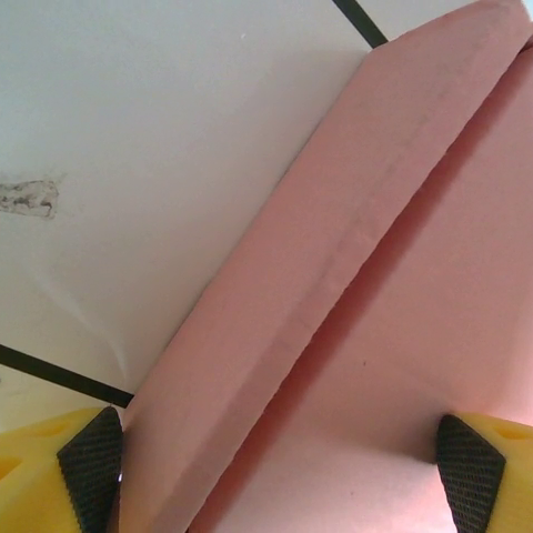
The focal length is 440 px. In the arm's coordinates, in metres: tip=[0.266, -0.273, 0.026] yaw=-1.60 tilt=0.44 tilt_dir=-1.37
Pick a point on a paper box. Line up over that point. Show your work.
Paper box: at (435, 258)
Where the gripper would land: (281, 428)
Error right in the image ≈ 0.021 m
Error up in the image ≈ 0.041 m
Image right, in the arm's axes = (cos(yaw), sin(yaw)) = (cos(-1.60), sin(-1.60)) = (-0.029, -1.000)
Image up, in the arm's axes = (-sin(yaw), cos(yaw)) = (1.000, -0.029)
Move = error right × image right + error up × image up = 0.021 × (-0.029, -1.000) + 0.041 × (1.000, -0.029) = (0.040, -0.022) m
Goal = tip + move = (0.266, -0.273) + (0.040, -0.022) = (0.306, -0.295) m
Distance to move = √(0.040² + (-0.022)²) = 0.046 m
Lined up to begin with (within 0.02 m)? 0.046 ≥ 0.02, so no
